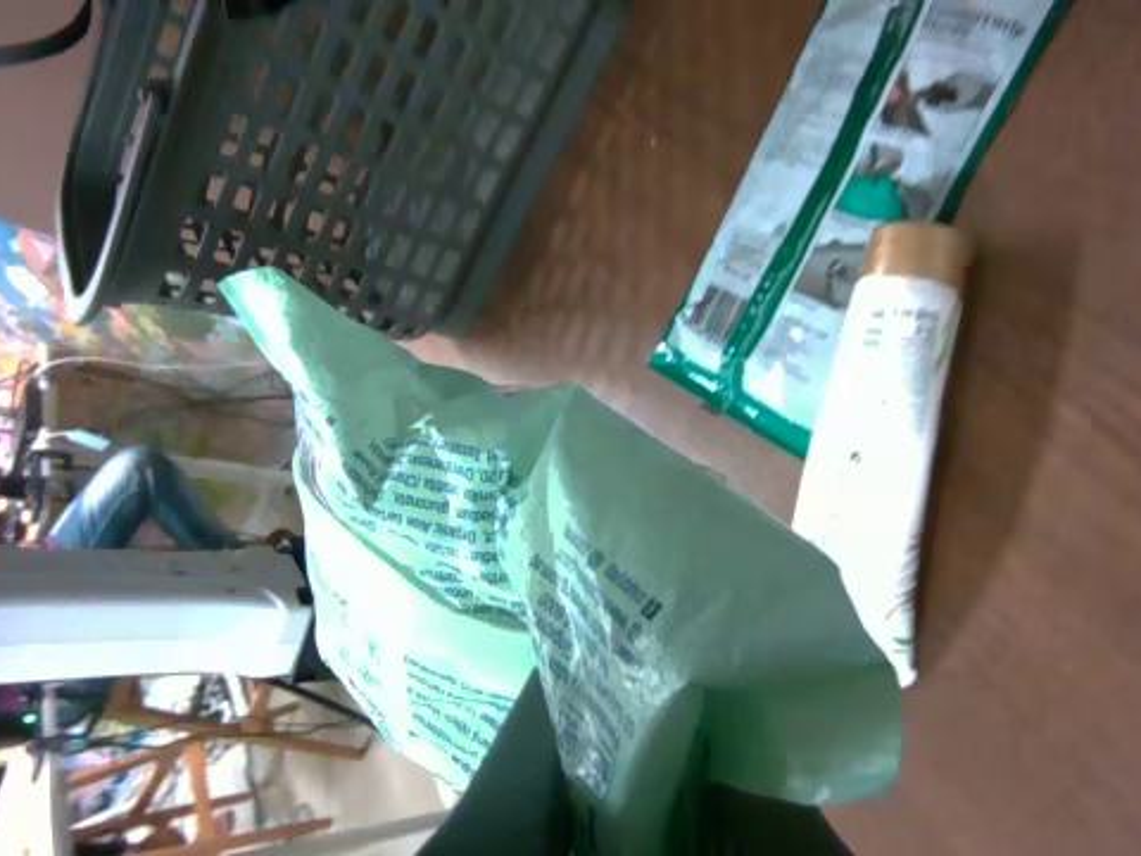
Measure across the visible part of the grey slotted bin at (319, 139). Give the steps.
Actual size: about 39.9 cm
Edge pixels: (67, 168), (547, 168)
Apparent size = 547 - 67 = 480 px
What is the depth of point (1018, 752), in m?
0.33
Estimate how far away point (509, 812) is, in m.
0.06
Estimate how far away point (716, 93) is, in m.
0.52
